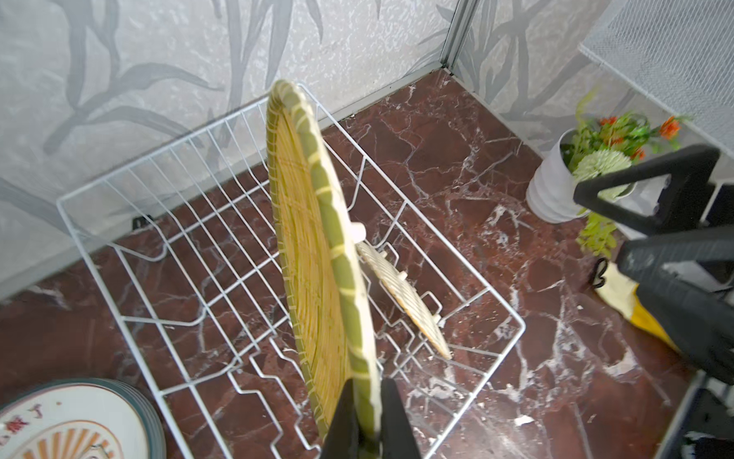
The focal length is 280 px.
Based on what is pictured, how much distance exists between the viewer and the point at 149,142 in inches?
15.83

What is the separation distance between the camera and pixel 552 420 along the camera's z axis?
0.381m

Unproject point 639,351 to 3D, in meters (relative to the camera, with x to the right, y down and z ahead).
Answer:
(0.440, 0.184, 0.435)

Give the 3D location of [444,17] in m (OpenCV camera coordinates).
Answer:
(0.178, -0.449, 0.637)

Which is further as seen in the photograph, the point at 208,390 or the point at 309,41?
the point at 309,41

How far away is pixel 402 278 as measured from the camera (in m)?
0.302

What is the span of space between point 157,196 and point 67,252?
13.3cm

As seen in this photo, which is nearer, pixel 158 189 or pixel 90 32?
pixel 90 32

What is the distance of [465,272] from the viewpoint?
0.464 metres

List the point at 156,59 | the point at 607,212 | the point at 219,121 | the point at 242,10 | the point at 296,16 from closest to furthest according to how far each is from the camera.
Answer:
the point at 607,212 < the point at 156,59 < the point at 242,10 < the point at 296,16 < the point at 219,121

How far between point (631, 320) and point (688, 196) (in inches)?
14.80

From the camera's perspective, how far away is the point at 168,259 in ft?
1.378

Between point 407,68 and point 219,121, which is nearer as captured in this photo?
point 219,121

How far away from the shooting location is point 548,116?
61.8 cm

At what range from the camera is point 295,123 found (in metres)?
0.084

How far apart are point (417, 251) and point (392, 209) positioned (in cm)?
8.4

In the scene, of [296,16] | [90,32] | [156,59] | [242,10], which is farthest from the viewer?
[296,16]

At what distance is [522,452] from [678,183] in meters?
0.353

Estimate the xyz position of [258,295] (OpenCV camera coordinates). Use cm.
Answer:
(-15.8, 9.1, 40.9)

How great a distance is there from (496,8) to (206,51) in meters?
0.577

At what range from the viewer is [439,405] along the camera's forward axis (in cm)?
37.4

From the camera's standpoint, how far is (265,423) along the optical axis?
346 mm

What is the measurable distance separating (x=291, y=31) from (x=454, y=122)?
1.181ft
